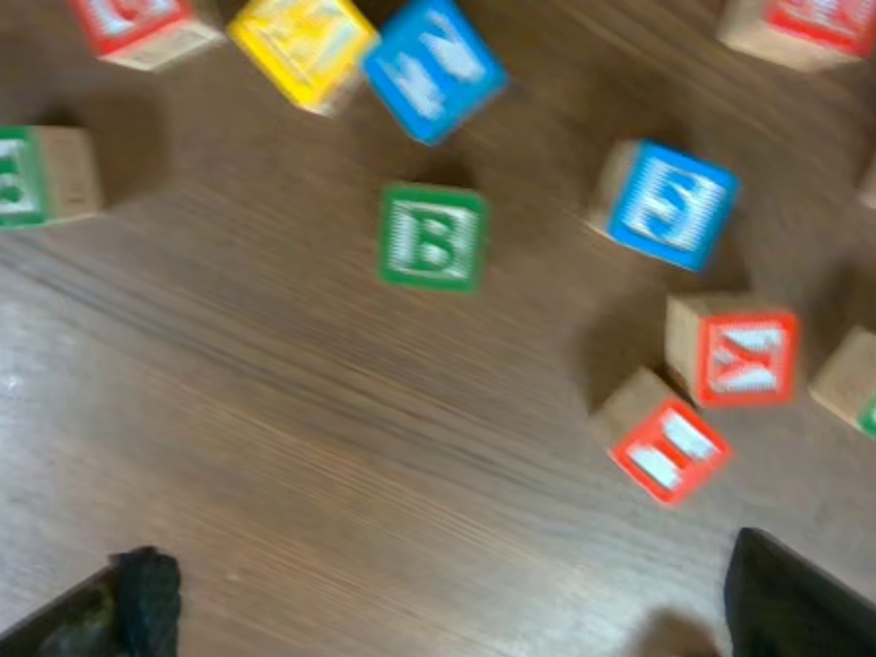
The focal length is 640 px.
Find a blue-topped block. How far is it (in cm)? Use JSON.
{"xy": [673, 206], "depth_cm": 19.1}
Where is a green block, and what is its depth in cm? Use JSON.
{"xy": [434, 228], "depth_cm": 19.6}
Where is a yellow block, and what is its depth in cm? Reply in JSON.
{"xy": [306, 38], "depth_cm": 18.1}
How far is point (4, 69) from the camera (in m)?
0.216
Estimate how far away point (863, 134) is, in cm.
21.0
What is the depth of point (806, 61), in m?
0.195
